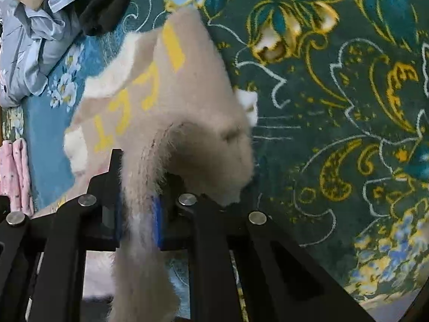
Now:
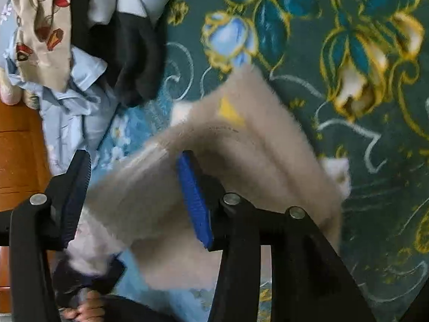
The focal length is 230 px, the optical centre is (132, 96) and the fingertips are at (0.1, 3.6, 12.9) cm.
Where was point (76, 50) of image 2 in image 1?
out of view
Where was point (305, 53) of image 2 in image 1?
[238, 12]
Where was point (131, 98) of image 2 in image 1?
[93, 27]
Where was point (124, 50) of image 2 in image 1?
out of view
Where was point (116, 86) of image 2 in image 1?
[82, 15]
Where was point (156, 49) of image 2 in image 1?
out of view
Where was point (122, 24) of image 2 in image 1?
out of view
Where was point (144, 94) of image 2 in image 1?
[104, 25]
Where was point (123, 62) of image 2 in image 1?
out of view
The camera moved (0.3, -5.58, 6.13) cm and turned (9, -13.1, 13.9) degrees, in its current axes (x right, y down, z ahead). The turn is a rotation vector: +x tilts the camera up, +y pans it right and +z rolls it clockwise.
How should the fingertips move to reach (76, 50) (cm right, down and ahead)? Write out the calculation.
In image 1: out of view, so can't triangulate
Depth ≈ 34.4 cm
Right of the camera ≈ -8.6 cm
Down from the camera ≈ -7.1 cm
From the fingertips = (right, down, depth) − fingertips = (-8.6, -7.1, 34.4) − (0.1, 3.6, 12.9) = (-8.7, -10.7, 21.5) cm
Between the fingers? no
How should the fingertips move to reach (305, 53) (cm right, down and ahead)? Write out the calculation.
In image 1: (238, 12)
Lens distortion: too large to triangulate
Depth ≈ 14.7 cm
Right of the camera ≈ 14.1 cm
Down from the camera ≈ -3.5 cm
From the fingertips = (right, down, depth) − fingertips = (14.1, -3.5, 14.7) − (0.1, 3.6, 12.9) = (14.0, -7.1, 1.8) cm
Between the fingers? no
